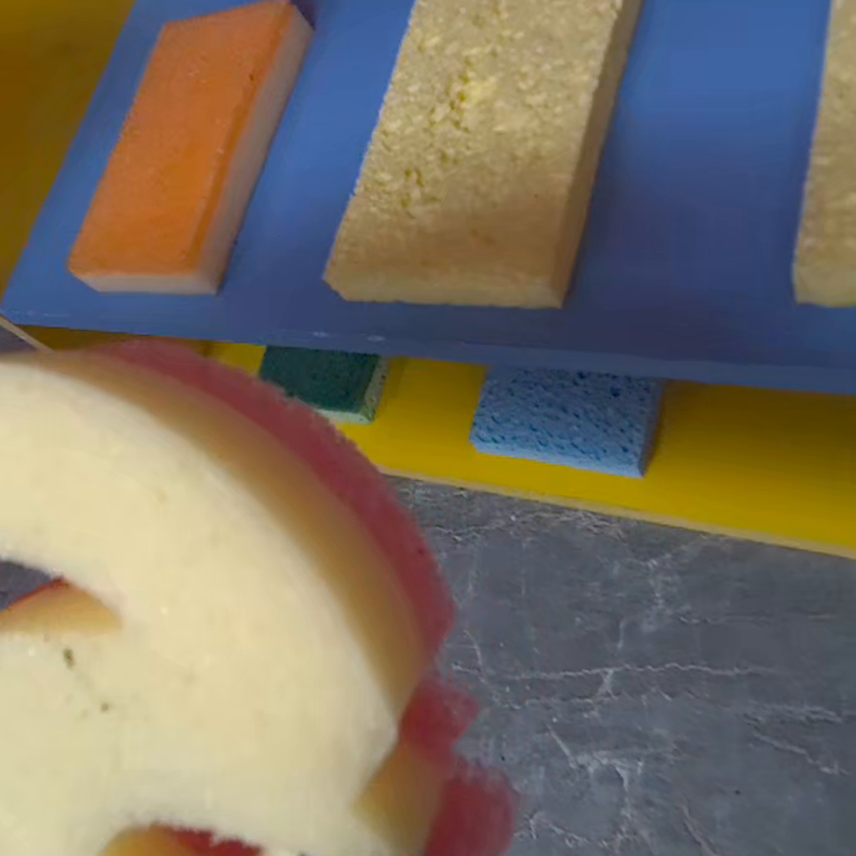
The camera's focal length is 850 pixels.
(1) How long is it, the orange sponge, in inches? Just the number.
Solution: 4.6
